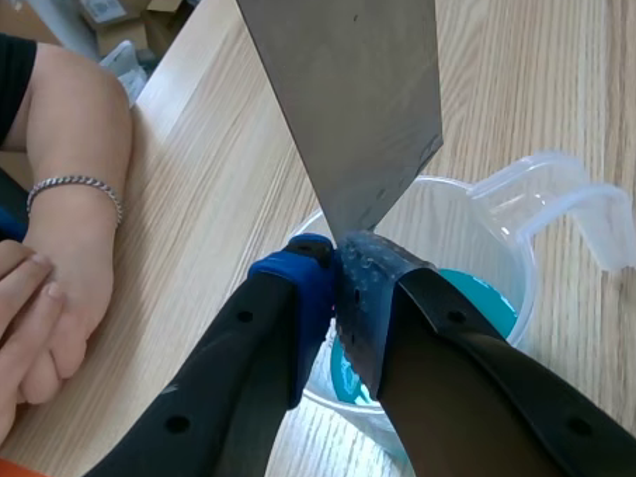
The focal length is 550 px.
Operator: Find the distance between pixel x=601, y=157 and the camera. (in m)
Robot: It's about 0.288m away.
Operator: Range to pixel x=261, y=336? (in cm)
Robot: Pixel x=261, y=336 sits about 8.4cm away.
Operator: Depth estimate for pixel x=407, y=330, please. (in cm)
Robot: Around 9.4cm.
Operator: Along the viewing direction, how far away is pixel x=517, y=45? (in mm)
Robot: Approximately 363mm.
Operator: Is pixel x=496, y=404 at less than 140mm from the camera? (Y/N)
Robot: Y
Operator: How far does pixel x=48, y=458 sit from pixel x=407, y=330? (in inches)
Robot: Just about 11.5in.
